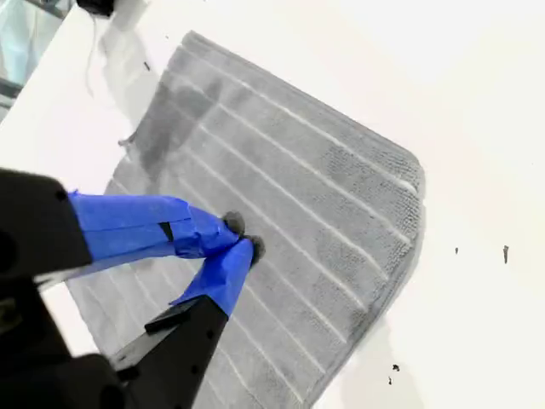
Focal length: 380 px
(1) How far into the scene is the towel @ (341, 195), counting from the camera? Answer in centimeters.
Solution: 24.9 cm
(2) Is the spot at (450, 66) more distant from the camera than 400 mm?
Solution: nope
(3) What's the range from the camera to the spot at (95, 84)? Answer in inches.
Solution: 18.4 in
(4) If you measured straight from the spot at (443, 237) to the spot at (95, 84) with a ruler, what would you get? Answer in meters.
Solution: 0.431 m
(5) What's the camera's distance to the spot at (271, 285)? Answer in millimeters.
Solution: 278 mm
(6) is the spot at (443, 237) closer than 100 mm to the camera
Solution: nope
